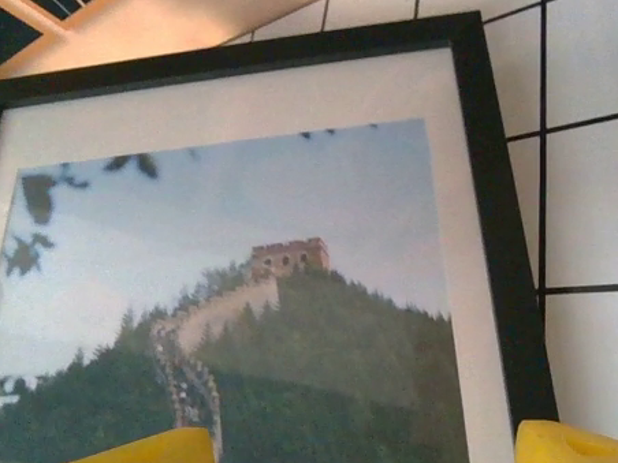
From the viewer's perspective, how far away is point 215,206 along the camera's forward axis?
30.0 cm

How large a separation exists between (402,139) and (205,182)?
0.364ft

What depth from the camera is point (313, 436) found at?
24.2cm

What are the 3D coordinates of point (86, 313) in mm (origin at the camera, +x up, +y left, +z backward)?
(-44, 117, -293)

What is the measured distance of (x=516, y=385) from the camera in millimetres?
216

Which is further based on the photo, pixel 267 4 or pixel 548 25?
pixel 267 4

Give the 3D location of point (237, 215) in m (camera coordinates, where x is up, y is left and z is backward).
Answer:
(0.009, 0.038, -0.294)

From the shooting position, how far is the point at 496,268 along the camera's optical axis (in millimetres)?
237

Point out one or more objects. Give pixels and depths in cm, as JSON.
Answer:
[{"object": "white mat", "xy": [227, 92], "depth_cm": 32.9}]

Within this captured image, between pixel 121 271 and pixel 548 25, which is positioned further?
pixel 548 25

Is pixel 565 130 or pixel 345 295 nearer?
pixel 345 295

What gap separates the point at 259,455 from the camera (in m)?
0.246

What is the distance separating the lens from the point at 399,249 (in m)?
0.262

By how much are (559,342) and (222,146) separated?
212 millimetres

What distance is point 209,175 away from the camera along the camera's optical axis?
1.012 feet

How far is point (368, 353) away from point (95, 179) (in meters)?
0.193

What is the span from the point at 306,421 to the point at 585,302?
15.3 cm

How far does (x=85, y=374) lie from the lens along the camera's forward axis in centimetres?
27.9
